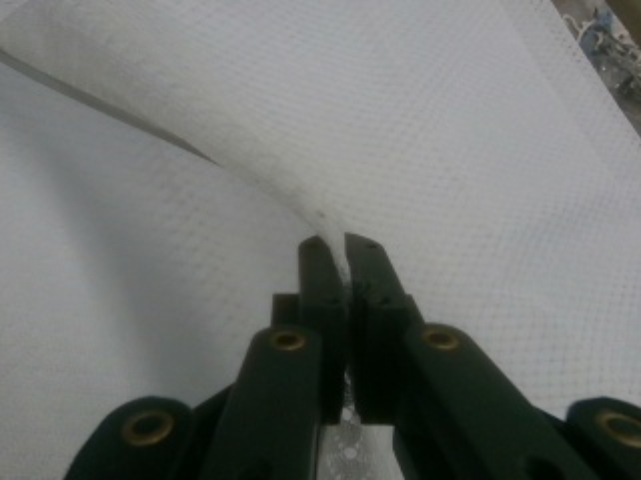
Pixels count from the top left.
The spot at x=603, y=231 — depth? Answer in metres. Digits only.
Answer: 0.286
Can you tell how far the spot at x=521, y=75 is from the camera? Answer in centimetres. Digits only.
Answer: 31.6
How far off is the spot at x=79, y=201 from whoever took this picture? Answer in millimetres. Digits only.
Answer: 161
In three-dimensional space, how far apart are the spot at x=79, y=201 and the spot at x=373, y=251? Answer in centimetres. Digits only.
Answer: 12.1
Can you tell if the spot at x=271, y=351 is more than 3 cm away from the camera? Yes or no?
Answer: Yes
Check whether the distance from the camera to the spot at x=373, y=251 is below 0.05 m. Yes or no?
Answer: No
